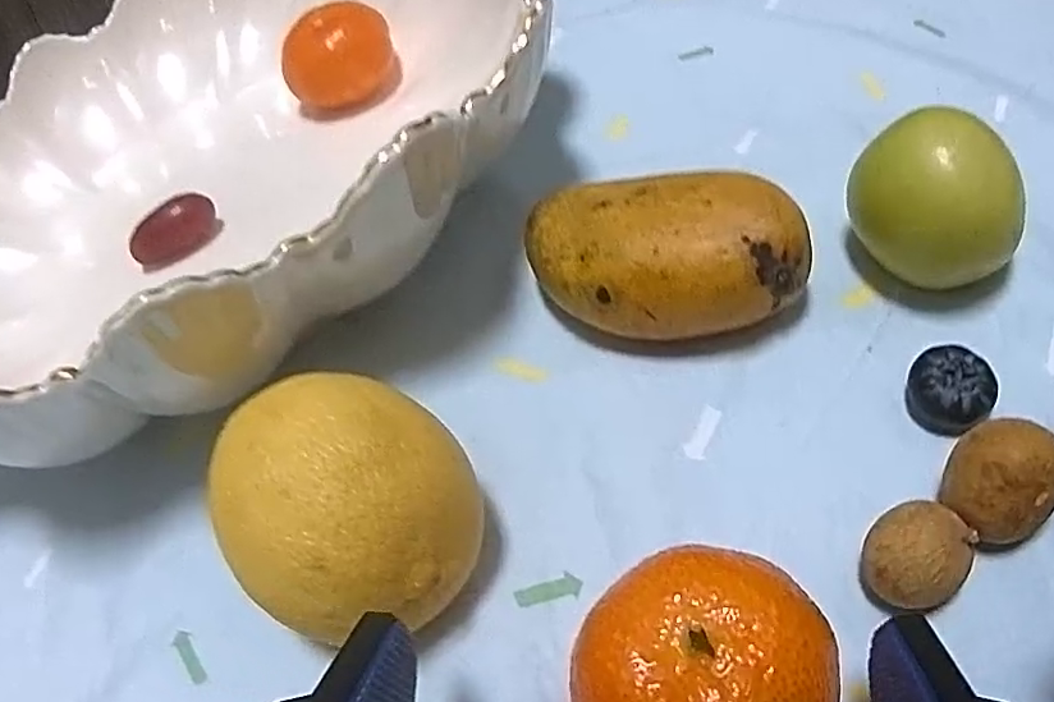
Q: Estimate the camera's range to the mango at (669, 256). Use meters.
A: about 0.177 m
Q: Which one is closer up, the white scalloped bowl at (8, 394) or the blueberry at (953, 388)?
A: the white scalloped bowl
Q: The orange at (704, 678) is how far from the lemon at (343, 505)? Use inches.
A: about 2.6 in
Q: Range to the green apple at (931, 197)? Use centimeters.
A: about 17.5 cm
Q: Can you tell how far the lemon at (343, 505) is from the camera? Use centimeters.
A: about 12.9 cm
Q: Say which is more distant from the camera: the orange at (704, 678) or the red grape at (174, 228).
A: the red grape
